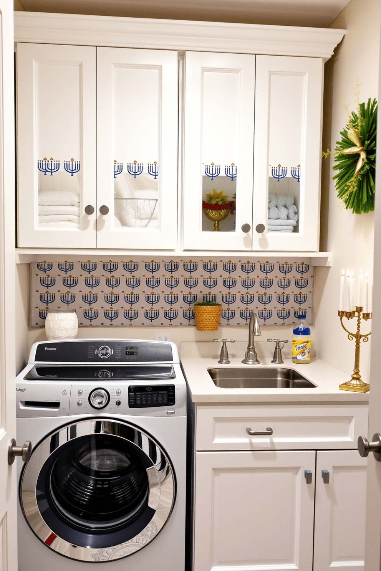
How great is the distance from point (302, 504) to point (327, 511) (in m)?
0.11

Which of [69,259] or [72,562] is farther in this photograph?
[69,259]

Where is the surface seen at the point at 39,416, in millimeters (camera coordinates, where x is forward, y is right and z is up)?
(1824, -590, -512)

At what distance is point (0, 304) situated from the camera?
1.01 metres

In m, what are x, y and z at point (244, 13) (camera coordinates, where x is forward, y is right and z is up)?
(2.25, 0.26, 1.31)

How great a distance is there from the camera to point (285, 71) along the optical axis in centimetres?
213

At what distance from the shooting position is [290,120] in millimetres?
2158

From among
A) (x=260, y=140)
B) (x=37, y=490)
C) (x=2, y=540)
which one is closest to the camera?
(x=2, y=540)

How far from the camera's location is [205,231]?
2.16 metres

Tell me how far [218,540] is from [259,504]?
0.22 m

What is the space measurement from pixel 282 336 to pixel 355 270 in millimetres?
642

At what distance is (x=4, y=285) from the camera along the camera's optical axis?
1.04 meters

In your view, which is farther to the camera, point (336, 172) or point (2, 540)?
point (336, 172)

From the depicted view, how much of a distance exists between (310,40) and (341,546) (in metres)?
2.19

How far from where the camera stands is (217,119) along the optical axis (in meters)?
2.12

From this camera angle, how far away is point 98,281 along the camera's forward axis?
2.44 m

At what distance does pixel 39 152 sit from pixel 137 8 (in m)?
0.85

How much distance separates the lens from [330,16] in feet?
7.47

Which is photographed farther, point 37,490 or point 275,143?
point 275,143

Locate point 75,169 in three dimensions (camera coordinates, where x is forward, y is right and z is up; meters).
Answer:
(2.08, -0.51, 0.52)

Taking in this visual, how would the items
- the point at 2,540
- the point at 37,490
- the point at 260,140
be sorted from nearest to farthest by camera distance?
the point at 2,540, the point at 37,490, the point at 260,140

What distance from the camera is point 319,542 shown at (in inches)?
75.1

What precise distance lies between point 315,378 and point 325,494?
0.47 m
